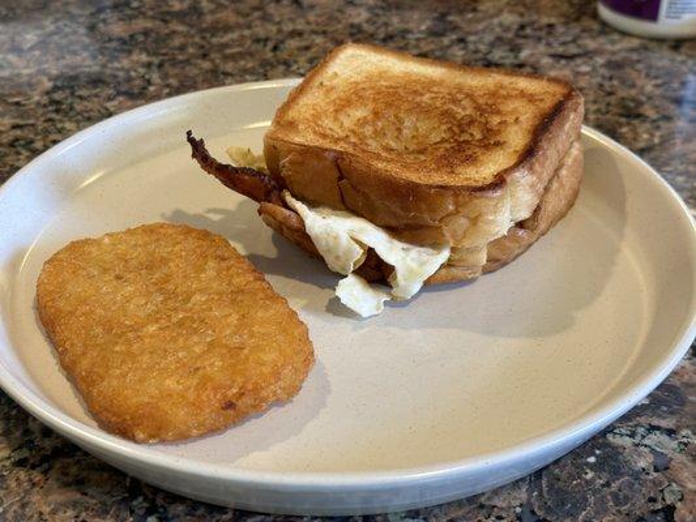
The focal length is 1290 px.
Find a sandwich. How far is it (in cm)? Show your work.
Location: (410, 168)
Edges: (203, 168), (579, 157)
Size in pixels = √((579 − 203)² + (168 − 157)²) = 376 px
True size ≈ 13.1 cm
Distance from the camera = focal length × true size / size in pixels = 1290 × 13.1 / 376 = 44.9 cm
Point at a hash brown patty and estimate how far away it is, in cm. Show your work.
Location: (170, 330)
Edges: (37, 286), (303, 377)
Size in pixels = √((303 − 37)² + (377 − 286)²) = 281 px
True size ≈ 8.8 cm
Distance from the camera = focal length × true size / size in pixels = 1290 × 8.8 / 281 = 40.4 cm
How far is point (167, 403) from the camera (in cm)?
37.7
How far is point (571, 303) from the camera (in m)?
0.438
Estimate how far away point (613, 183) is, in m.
0.484
